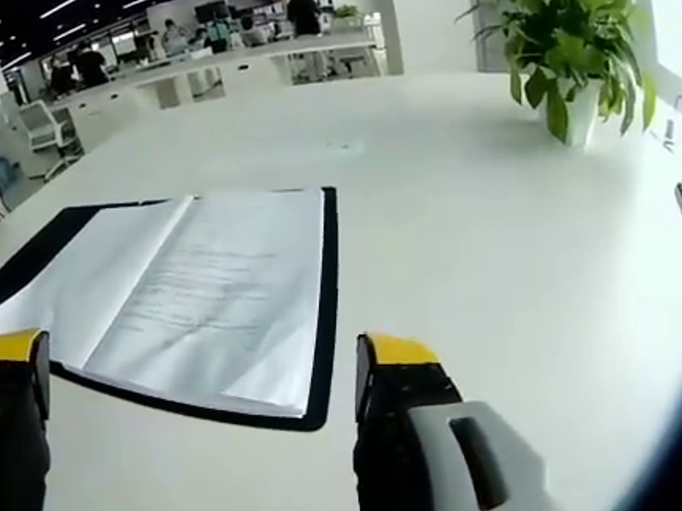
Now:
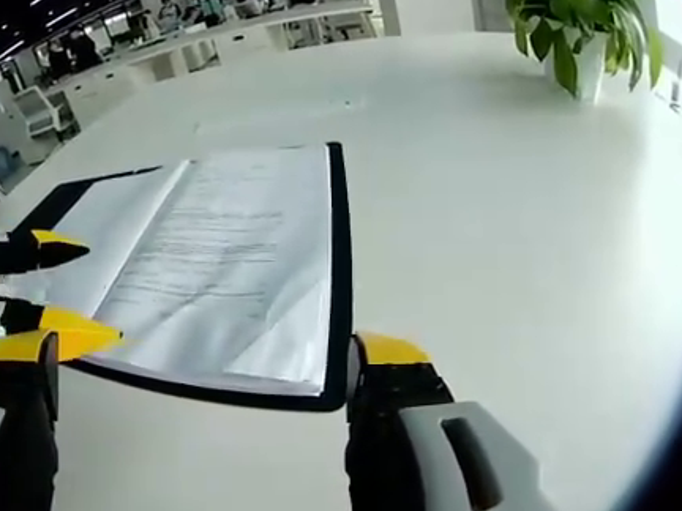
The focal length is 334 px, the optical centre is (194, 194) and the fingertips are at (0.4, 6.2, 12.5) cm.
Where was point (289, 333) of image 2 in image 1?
[279, 363]
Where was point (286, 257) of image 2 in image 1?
[279, 296]
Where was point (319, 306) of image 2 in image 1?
[305, 342]
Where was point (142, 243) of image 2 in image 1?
[147, 276]
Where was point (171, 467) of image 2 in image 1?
[173, 474]
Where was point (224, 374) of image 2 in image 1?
[222, 396]
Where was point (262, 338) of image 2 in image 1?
[256, 366]
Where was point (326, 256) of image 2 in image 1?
[314, 296]
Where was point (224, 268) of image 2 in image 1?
[223, 304]
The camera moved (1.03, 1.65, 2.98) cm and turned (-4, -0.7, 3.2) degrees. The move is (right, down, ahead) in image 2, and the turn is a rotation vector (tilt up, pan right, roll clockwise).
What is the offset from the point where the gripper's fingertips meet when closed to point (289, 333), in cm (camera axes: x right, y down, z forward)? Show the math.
Match in image 1: (279, 363)
Lens distortion: too large to triangulate
Estimated depth ≈ 18.3 cm
Right of the camera ≈ 5.7 cm
Down from the camera ≈ 8.4 cm
Offset = (right, down, depth) − fingertips = (5.7, 8.4, 18.3) − (0.4, 6.2, 12.5) = (5.3, 2.2, 5.8) cm
Between the fingers? no
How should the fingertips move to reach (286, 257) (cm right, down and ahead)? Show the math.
Match in image 1: (279, 296)
Lens distortion: too large to triangulate
Estimated depth ≈ 24.4 cm
Right of the camera ≈ 7.0 cm
Down from the camera ≈ 4.8 cm
Offset = (right, down, depth) − fingertips = (7.0, 4.8, 24.4) − (0.4, 6.2, 12.5) = (6.6, -1.4, 11.9) cm
Between the fingers? no
